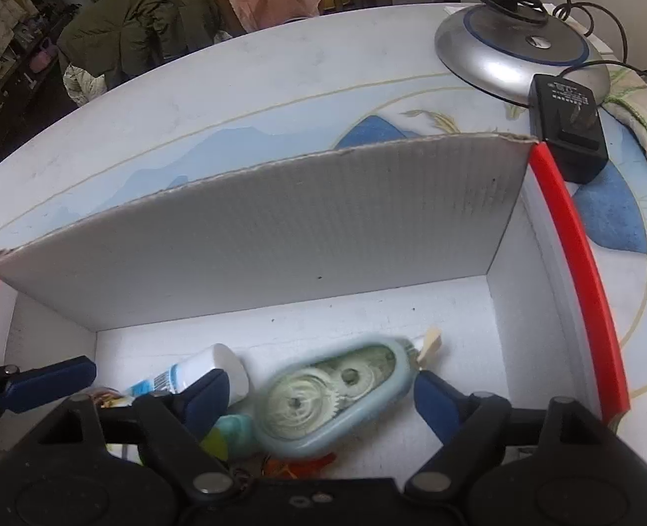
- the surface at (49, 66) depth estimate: 252 centimetres
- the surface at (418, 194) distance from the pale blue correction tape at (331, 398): 9 centimetres
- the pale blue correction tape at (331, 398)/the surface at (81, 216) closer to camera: the pale blue correction tape at (331, 398)
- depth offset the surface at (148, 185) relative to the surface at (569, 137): 11 centimetres
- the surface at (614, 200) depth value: 20 centimetres
